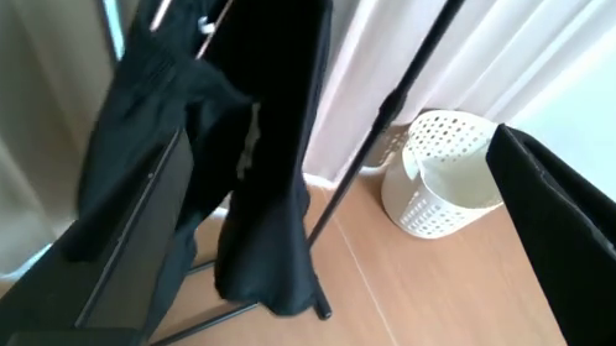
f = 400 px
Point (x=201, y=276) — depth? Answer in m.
1.25 m.
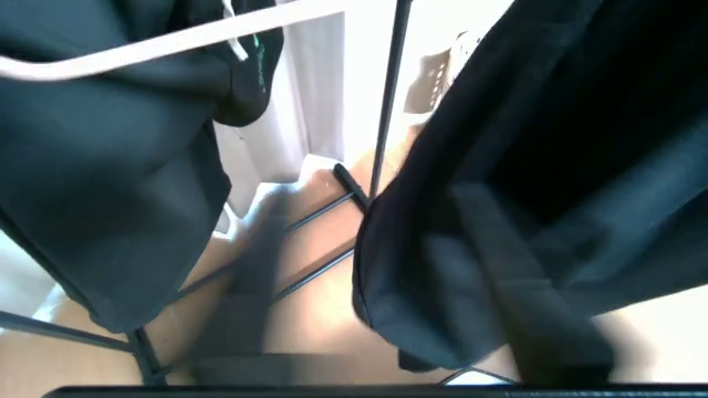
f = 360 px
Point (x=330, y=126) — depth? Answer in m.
1.06 m.
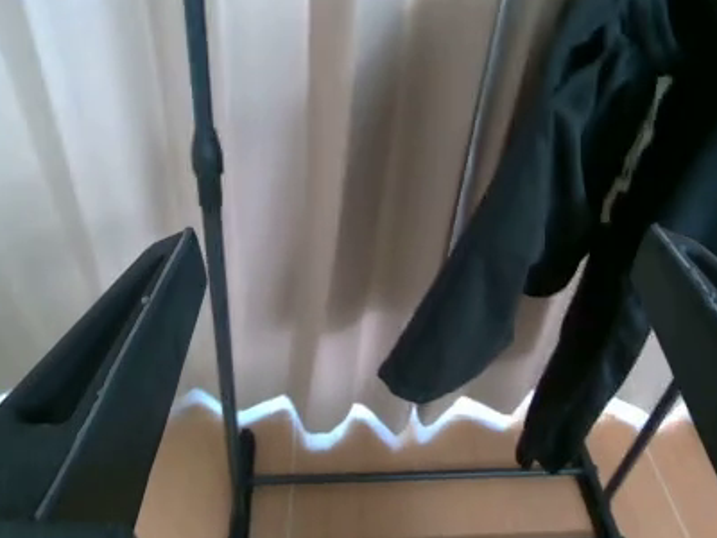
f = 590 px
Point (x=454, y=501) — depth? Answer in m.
1.24 m.
